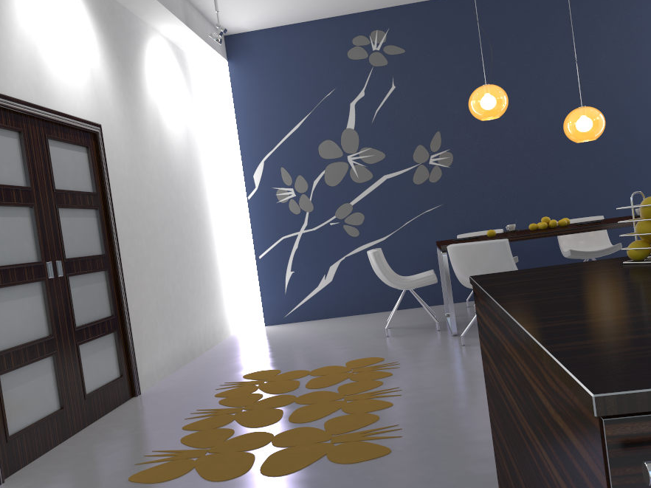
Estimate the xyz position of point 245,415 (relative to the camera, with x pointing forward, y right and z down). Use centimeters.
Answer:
(395, -48, 103)

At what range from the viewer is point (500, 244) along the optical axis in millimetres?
4765

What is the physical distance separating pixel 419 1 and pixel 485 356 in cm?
657

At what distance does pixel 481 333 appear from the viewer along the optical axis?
1750 millimetres

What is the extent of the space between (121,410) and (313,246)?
3.66 meters

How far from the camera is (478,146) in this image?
24.6 ft

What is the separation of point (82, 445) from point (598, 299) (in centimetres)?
344

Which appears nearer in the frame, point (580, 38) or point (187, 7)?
point (187, 7)

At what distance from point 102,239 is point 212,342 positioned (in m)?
2.36

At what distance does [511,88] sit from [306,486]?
232 inches

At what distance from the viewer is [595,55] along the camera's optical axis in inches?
287

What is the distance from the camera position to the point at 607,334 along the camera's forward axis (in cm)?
84

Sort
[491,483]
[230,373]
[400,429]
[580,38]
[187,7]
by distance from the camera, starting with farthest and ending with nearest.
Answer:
[580,38], [187,7], [230,373], [400,429], [491,483]

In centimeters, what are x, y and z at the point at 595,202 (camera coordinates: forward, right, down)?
(735, 306, -47)

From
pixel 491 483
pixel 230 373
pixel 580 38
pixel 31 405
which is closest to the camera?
pixel 491 483

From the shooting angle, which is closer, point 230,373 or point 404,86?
point 230,373

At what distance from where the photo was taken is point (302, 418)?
3.71 m

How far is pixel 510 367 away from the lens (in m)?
1.22

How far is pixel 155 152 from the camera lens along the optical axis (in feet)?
19.6

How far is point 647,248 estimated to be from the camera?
61.0 inches

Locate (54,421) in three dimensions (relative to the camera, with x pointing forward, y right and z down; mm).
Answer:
(3889, -1595, 1050)

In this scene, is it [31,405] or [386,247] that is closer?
[31,405]

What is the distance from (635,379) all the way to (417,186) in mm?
7069
